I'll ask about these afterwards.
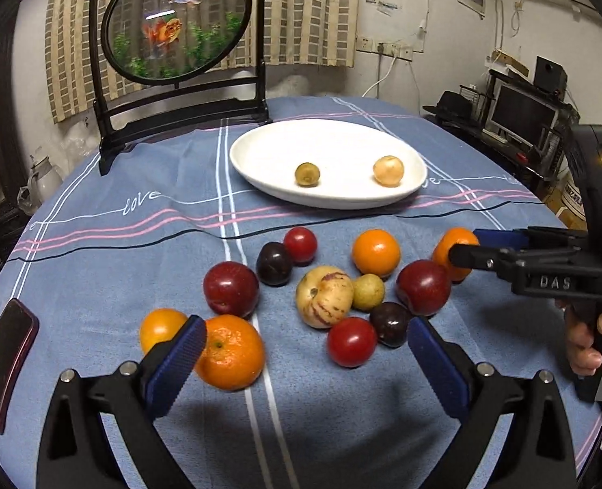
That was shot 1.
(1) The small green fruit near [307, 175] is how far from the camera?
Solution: Approx. 26.5 cm.
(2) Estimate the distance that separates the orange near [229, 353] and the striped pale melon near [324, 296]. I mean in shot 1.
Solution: Approx. 6.5 cm.
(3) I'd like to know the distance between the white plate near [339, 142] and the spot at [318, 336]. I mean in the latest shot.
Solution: Approx. 32.2 cm.
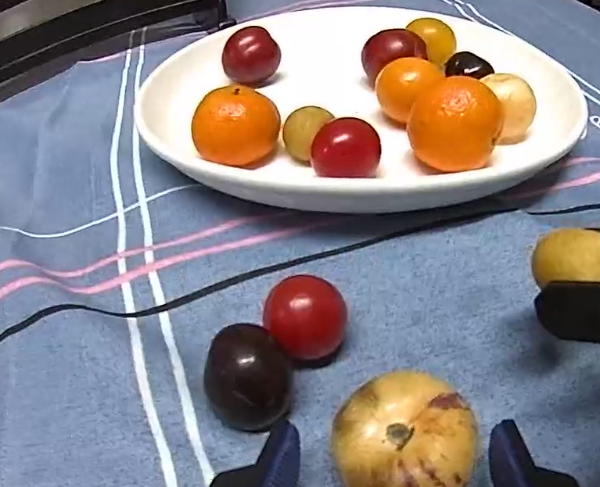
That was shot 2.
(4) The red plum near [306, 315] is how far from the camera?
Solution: Approx. 14.8 cm.
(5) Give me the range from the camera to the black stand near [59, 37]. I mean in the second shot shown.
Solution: Approx. 39.7 cm.
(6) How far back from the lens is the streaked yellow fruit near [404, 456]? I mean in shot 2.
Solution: Approx. 10.5 cm.
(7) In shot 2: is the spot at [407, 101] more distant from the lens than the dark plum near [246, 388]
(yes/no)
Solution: Yes.
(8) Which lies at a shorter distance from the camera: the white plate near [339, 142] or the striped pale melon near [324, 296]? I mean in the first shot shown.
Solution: The striped pale melon.
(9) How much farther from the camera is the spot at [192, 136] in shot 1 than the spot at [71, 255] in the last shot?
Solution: 20.8 cm.
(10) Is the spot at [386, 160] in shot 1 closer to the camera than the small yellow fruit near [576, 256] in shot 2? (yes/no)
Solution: No.
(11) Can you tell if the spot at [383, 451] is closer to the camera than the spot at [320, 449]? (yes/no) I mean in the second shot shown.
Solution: Yes.
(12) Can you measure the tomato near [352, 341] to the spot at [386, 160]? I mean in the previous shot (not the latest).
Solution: Approx. 22.2 cm.
